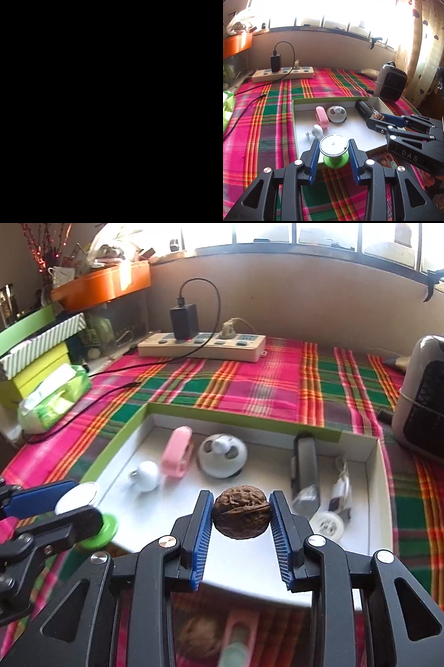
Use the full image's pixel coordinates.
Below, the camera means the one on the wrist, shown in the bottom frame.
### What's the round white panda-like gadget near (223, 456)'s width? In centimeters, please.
4.4 centimeters

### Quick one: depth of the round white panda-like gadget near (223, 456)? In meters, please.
0.200 meters

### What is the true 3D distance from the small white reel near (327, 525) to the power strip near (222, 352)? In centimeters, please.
32.9 centimeters

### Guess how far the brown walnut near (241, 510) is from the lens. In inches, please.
4.2 inches

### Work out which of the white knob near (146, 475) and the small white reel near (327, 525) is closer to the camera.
The small white reel

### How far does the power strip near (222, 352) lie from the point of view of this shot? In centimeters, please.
38.0 centimeters

